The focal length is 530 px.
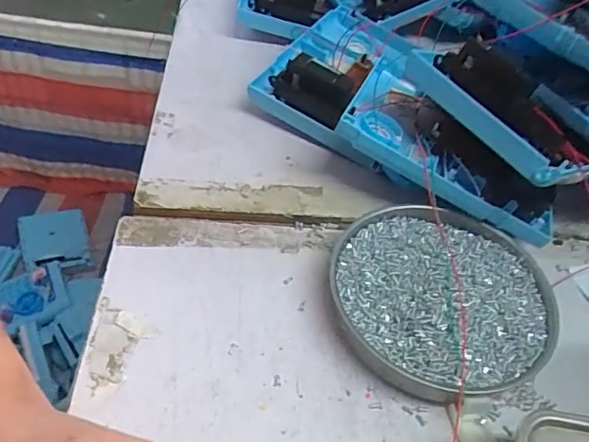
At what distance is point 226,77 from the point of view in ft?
1.630

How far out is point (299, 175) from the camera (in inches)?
15.94

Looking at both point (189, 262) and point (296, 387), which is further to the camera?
point (189, 262)

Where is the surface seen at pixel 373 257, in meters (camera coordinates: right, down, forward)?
(0.052, 0.024, 0.347)

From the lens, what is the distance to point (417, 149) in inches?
15.44

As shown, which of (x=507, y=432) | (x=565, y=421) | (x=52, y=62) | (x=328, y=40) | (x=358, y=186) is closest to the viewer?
(x=565, y=421)

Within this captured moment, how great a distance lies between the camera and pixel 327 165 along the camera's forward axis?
419mm

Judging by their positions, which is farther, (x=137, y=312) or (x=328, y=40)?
(x=328, y=40)

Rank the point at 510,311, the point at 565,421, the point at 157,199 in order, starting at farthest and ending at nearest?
the point at 157,199, the point at 510,311, the point at 565,421

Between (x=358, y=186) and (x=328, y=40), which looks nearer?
(x=358, y=186)

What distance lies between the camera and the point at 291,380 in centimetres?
29.9

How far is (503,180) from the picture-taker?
1.245ft

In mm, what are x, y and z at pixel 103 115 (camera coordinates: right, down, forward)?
(-404, -223, 1121)

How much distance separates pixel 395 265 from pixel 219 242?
0.391 ft

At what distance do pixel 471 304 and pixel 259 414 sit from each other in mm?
146

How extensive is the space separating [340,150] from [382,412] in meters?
0.211

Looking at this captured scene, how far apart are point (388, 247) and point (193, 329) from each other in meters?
0.137

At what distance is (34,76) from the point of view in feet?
3.517

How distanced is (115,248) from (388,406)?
0.647 ft

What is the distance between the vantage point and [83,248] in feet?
3.618

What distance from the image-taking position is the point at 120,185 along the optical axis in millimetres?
1275

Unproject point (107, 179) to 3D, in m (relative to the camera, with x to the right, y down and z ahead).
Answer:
(-0.448, -0.098, 1.268)

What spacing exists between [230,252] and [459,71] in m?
0.197
